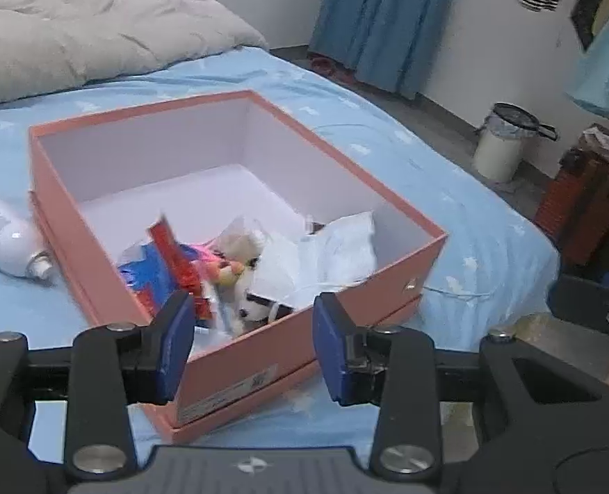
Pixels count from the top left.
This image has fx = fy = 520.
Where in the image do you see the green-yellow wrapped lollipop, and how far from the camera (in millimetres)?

Not in frame.

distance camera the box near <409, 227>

530 millimetres.

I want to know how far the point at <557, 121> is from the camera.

2046 millimetres.

